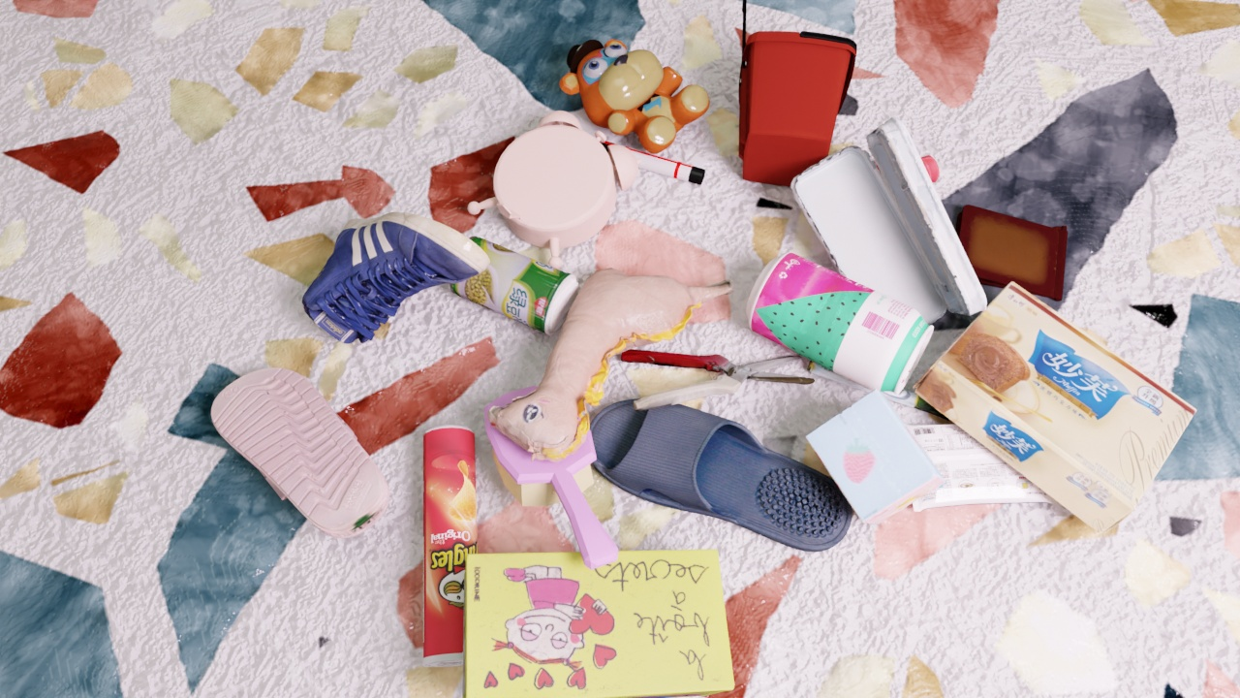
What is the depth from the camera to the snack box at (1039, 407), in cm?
84.2
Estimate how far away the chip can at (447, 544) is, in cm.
82.6
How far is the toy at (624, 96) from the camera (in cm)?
101.4
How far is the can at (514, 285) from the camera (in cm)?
92.5
